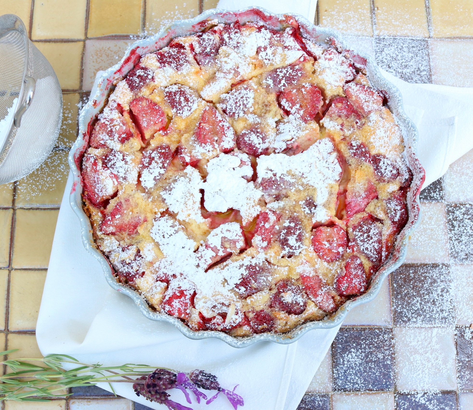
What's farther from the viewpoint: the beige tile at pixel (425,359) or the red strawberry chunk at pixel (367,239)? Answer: beige tile
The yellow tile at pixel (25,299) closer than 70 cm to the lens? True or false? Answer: true
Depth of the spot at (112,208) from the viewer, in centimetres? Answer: 48.6
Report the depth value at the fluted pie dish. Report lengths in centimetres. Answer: 48.6
